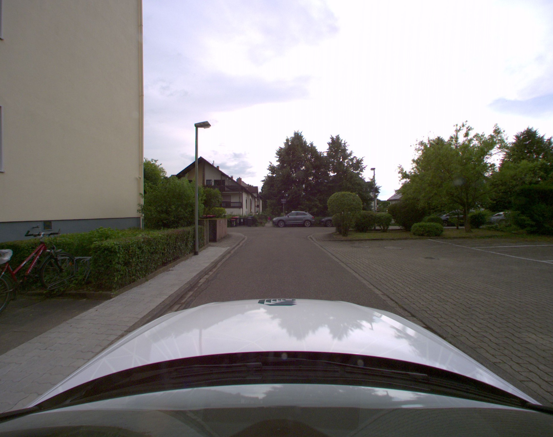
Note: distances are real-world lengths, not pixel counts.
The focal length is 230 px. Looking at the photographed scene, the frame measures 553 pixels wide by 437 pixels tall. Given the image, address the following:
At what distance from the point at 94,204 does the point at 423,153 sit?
51.2 feet

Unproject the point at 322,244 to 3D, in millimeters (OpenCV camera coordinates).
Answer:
(2170, 1199, 10788)

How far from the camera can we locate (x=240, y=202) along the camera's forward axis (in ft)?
128

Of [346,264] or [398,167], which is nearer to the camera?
[346,264]

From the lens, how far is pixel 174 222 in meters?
8.12

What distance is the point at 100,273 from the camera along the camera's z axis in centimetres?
402

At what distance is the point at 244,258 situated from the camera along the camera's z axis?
7702mm

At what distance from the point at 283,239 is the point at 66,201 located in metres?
8.91

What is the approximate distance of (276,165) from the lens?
28542 mm

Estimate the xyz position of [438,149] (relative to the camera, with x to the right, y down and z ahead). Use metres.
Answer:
(8.98, -3.78, 12.77)

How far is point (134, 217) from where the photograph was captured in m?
9.30

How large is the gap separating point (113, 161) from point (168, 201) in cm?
249

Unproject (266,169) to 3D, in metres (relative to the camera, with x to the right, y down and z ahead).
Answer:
(-1.18, -6.01, 28.05)

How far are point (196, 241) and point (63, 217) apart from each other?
361cm

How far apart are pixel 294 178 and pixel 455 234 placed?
1554 cm

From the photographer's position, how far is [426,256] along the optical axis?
330 inches

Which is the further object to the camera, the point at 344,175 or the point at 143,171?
the point at 344,175

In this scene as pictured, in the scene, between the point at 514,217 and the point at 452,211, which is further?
the point at 452,211

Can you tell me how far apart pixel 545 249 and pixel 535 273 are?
4586mm

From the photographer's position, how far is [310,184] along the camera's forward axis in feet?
86.6

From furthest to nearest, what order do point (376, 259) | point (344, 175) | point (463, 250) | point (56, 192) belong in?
point (344, 175), point (463, 250), point (376, 259), point (56, 192)

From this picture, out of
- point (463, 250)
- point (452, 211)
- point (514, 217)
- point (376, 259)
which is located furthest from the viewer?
point (452, 211)

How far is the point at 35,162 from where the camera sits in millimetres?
5405
